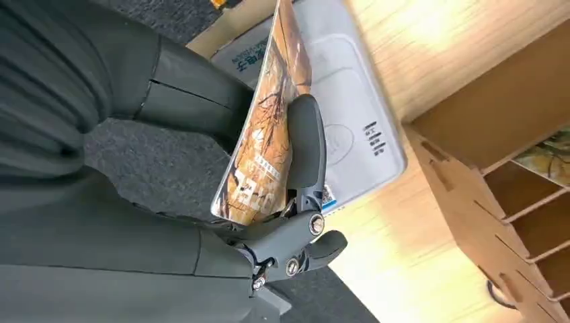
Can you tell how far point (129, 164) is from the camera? 1.027 metres
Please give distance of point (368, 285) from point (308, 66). 0.235 metres
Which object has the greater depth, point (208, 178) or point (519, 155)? point (208, 178)
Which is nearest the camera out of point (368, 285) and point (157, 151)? point (368, 285)
